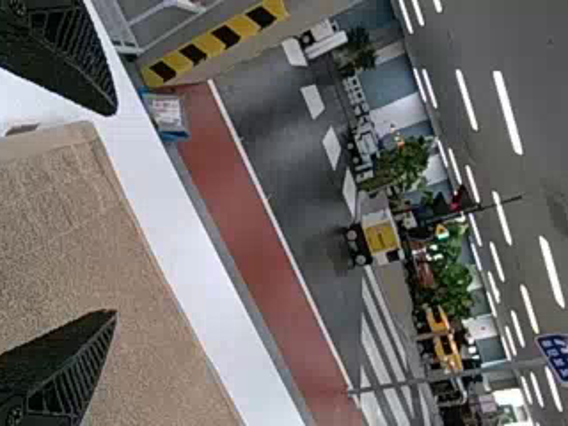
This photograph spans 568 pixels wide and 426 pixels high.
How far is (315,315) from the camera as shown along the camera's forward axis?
10.650ft

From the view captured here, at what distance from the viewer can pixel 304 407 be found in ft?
7.993

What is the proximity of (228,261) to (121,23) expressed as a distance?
1.312 meters

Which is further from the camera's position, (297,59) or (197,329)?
(297,59)

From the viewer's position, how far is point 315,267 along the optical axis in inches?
147.69

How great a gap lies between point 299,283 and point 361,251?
259.1 centimetres

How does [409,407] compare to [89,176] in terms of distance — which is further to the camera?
[409,407]

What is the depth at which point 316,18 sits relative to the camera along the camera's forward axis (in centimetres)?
219.1

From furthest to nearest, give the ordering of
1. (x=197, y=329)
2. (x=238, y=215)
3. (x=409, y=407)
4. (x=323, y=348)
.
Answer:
(x=409, y=407), (x=323, y=348), (x=238, y=215), (x=197, y=329)

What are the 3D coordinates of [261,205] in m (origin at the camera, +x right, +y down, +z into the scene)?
(-0.173, -0.061, 2.936)

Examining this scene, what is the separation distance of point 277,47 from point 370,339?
4.315 meters

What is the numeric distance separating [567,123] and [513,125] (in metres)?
1.576

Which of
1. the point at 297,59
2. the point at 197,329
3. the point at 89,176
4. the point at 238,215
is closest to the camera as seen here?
the point at 89,176

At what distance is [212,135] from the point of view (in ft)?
8.309

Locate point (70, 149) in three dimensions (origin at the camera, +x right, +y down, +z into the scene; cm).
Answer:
(-15.6, -4.6, 27.3)

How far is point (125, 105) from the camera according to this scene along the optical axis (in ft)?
1.216

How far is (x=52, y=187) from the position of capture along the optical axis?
0.253 metres

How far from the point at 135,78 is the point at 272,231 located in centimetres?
149.9

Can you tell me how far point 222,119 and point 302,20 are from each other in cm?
97.8

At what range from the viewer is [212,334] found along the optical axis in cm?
38.5

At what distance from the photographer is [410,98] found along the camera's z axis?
1121.4 cm

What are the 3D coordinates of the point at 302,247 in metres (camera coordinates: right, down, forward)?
(0.169, 0.323, 3.606)

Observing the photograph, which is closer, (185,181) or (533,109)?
(185,181)
